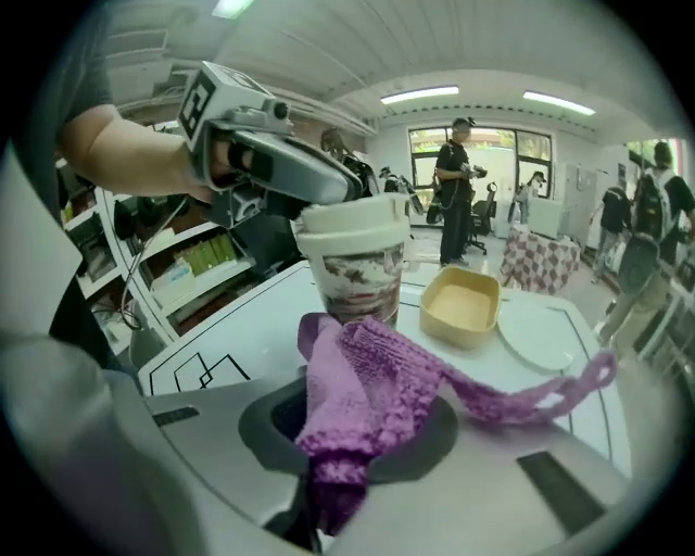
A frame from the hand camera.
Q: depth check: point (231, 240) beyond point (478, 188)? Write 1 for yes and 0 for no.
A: 0
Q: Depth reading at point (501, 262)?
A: 2.10 metres
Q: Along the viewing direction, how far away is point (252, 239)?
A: 1.35 metres
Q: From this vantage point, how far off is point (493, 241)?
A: 2.87 metres
